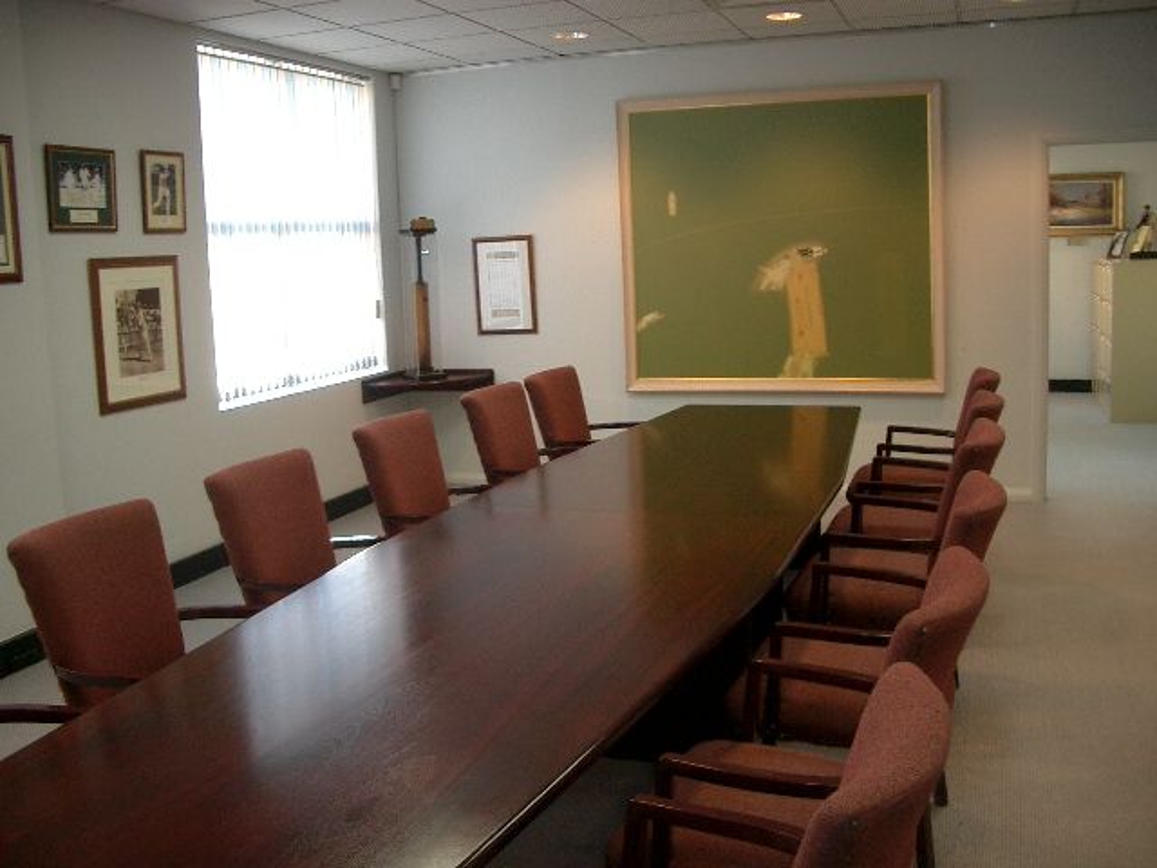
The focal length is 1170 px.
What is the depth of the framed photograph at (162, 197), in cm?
541.0
